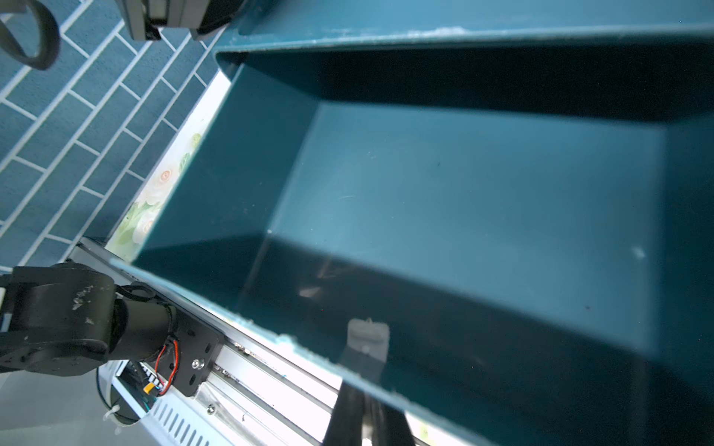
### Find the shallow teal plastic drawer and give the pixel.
(463, 185)

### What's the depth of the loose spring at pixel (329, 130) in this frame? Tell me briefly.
The camera can't see the loose spring from here.

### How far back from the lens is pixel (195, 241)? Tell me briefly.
In this image, the depth of pixel (195, 241) is roughly 4.6 in.

